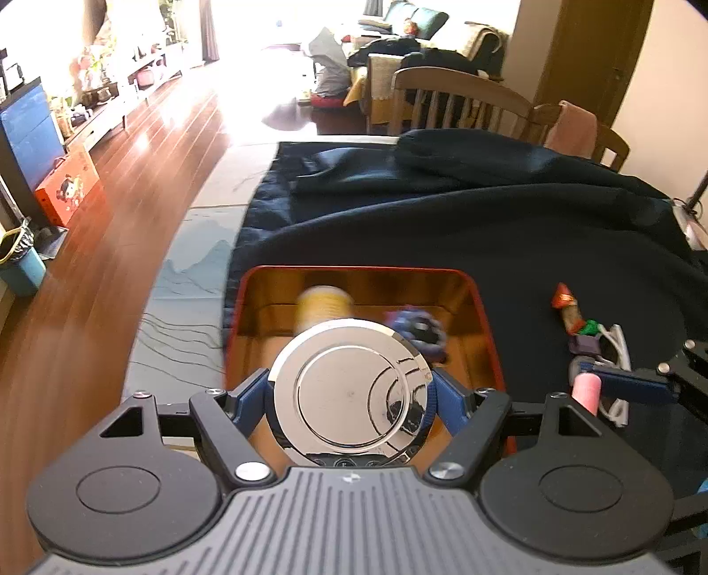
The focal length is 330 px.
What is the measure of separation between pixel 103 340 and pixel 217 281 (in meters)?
1.15

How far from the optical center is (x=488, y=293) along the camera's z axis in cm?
32.8

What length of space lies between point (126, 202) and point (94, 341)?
0.95 metres

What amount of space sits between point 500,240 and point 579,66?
2299 mm

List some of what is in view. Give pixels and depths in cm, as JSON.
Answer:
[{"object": "round chrome lid", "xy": [349, 389], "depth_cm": 12.9}]

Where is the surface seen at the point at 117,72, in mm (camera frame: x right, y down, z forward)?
(-2088, -2002, 1897)

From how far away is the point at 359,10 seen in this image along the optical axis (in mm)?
3211

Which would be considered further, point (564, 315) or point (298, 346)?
point (564, 315)

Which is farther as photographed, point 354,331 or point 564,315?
point 564,315

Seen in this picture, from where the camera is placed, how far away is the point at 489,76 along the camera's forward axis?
158.0 centimetres

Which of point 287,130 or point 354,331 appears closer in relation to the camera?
point 354,331

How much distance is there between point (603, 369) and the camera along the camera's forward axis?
0.459ft

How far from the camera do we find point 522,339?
0.978 feet

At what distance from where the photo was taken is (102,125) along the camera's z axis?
5.797ft

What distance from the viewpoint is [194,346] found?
10.73 inches

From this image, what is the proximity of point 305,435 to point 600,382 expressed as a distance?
0.496 feet

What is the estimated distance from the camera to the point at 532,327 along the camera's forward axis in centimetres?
30.7

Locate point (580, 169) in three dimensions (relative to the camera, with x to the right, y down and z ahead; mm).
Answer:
(378, -206, 416)
